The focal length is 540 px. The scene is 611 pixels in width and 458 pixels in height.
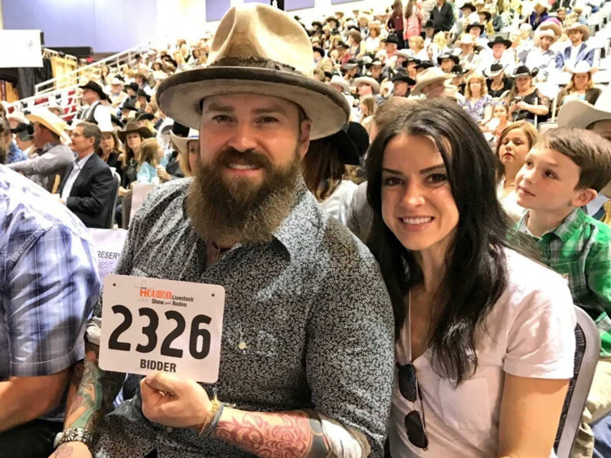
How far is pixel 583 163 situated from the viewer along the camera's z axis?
212 cm

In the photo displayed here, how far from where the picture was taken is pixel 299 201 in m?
1.54

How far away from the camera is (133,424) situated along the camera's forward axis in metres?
1.49

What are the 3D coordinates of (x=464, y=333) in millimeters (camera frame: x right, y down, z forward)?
(406, 266, 1373)

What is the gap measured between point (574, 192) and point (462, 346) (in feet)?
3.72

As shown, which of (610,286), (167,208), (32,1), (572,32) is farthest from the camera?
(32,1)

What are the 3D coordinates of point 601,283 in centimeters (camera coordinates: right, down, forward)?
(111, 20, 202)

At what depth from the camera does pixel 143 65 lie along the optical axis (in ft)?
58.5

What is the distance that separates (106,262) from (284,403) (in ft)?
5.06

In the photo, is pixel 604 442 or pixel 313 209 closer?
pixel 313 209

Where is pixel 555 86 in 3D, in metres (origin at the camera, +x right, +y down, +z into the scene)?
(3.70, -2.11, 7.96)

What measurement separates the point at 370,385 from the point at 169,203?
33.4 inches

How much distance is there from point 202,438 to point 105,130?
281 inches

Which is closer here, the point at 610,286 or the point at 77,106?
the point at 610,286

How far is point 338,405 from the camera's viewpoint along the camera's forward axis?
130 centimetres

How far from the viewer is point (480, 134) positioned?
145 cm

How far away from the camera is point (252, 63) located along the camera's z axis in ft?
4.64

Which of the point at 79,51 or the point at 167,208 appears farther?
the point at 79,51

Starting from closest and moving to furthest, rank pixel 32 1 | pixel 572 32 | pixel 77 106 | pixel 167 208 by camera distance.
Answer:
pixel 167 208, pixel 572 32, pixel 77 106, pixel 32 1

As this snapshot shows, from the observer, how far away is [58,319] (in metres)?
1.49

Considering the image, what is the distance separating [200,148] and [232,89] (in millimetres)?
204

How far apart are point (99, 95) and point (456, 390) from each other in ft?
36.3

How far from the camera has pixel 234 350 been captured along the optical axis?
1359mm
